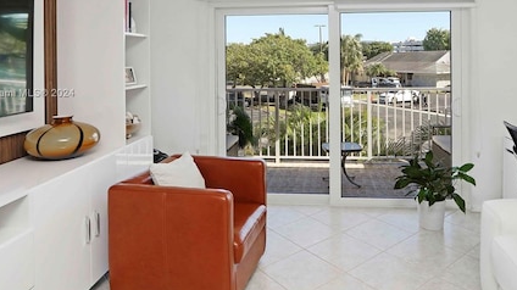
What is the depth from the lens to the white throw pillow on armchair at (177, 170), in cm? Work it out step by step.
Edge pixels: (149, 171), (200, 171)
Real span across the line of sight ≈ 29.5 cm
Span in the image = 200 - 149 = 51 px
Focal length ≈ 410 px
Depth = focal length × real span / span in the image = 410 × 29.5 / 51 = 237.2 cm
